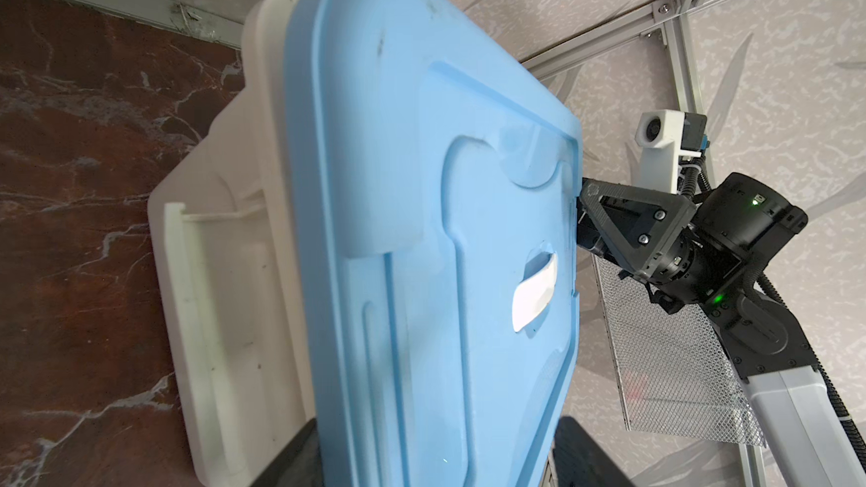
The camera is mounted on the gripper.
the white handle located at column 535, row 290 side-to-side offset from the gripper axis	right by 6 centimetres
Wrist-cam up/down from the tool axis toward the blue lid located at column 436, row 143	up
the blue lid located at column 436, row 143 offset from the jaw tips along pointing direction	4 centimetres
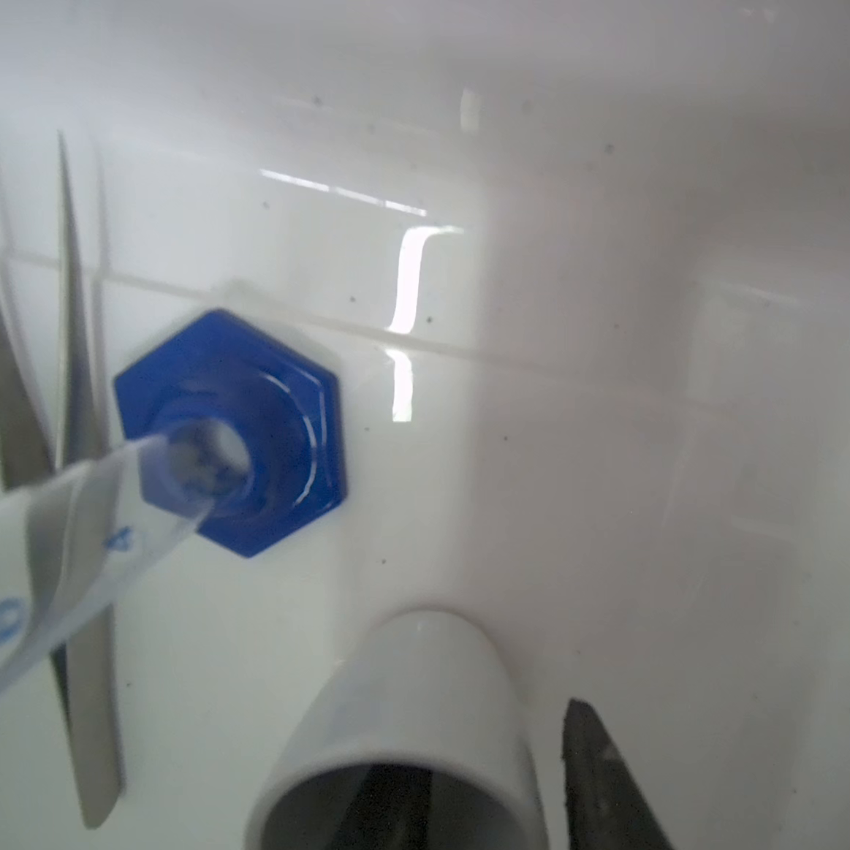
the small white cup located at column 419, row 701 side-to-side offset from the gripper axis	left by 1 centimetre
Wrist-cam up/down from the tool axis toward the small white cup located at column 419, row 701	up
